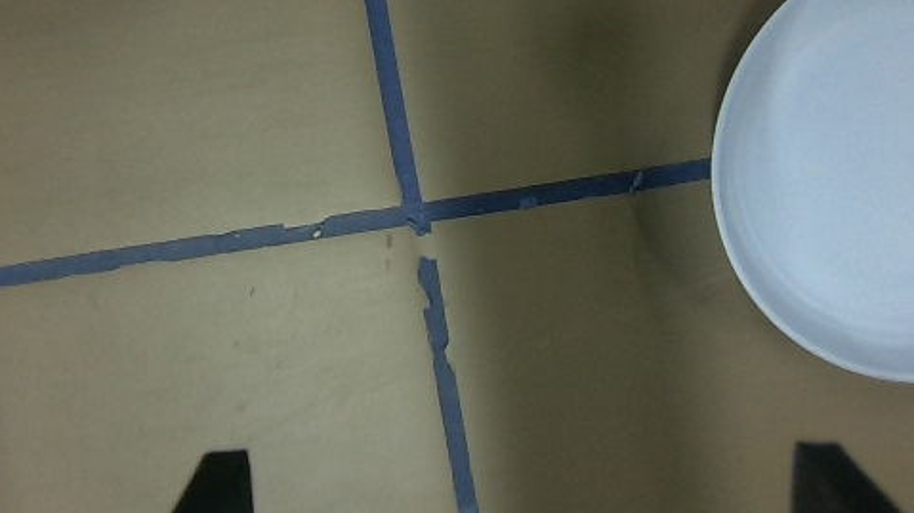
**depth of the plate at pixel <884, 147>
(A) 409 mm
(B) 135 mm
(C) 283 mm
(D) 196 mm**
(A)

**In the picture from the camera on the wrist, what's the up/down difference between the plate at pixel <884, 147> and the gripper's direction line?
(A) up: 30 mm
(B) down: 30 mm**
(A)

**In the left-right direction, how far is the plate at pixel <884, 147> from the fingers?
(A) right: 188 mm
(B) left: 188 mm**
(A)

